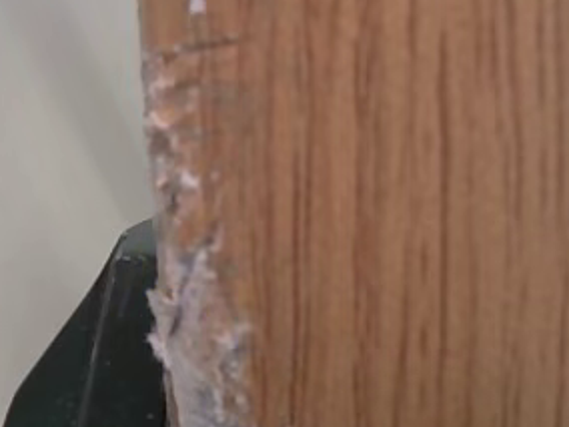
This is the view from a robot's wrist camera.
Prompt: Check whether the distance from the camera to the spot at pixel x=119, y=169 is below 50 centimetres.
[A] No [B] Yes
Response: B

Prompt: Check whether the distance from the camera to the spot at pixel x=43, y=251 is below 10 centimetres.
[A] Yes [B] No
Response: B

Prompt: Check whether the distance from the camera to the spot at pixel x=355, y=129 is below 10 centimetres.
[A] No [B] Yes
Response: B

